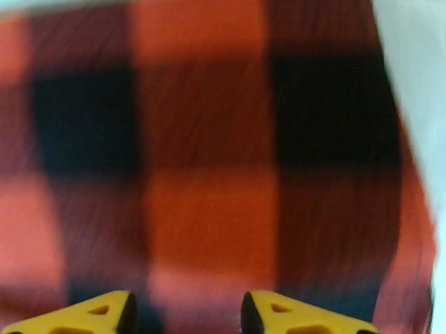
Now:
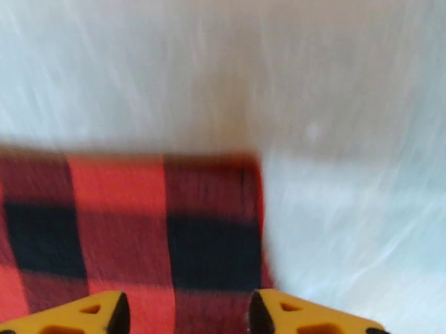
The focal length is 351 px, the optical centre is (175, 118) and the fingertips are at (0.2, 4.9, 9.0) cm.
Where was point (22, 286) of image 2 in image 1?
[50, 209]
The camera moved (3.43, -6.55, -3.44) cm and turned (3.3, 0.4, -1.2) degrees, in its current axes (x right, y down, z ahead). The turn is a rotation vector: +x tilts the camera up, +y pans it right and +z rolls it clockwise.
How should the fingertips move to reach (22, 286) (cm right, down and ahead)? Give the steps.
Match in image 1: (50, 209)
Lens distortion: too large to triangulate
Depth by eye ≈ 14.5 cm
Right of the camera ≈ -7.6 cm
Down from the camera ≈ 8.4 cm
From the fingertips = (right, down, depth) − fingertips = (-7.6, 8.4, 14.5) − (0.2, 4.9, 9.0) = (-7.8, 3.5, 5.5) cm
Between the fingers? no
